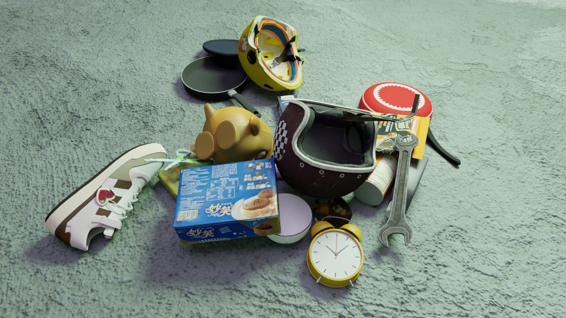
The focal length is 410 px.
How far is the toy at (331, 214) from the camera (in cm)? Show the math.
Opposite edges: (312, 213), (352, 213)
Real size across the view ≈ 8.9 cm
Size in pixels = 352 - 312 = 40 px
Depth = focal length × real size / size in pixels = 410 × 8.9 / 40 = 91.2 cm
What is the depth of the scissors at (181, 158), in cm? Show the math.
Opposite edges: (144, 159), (211, 163)
Real size across the view ≈ 15.2 cm
Size in pixels = √((211 - 144)² + (163 - 159)²) = 67 px
Depth = focal length × real size / size in pixels = 410 × 15.2 / 67 = 93.0 cm
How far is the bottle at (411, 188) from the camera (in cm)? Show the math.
Opposite edges: (417, 159), (387, 218)
Real size across the view ≈ 15.2 cm
Size in pixels = √((417 - 387)² + (218 - 159)²) = 66 px
Depth = focal length × real size / size in pixels = 410 × 15.2 / 66 = 94.4 cm
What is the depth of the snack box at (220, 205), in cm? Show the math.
Opposite edges: (175, 208), (277, 197)
Real size across the view ≈ 21.4 cm
Size in pixels = √((277 - 175)² + (208 - 197)²) = 103 px
Depth = focal length × real size / size in pixels = 410 × 21.4 / 103 = 85.2 cm
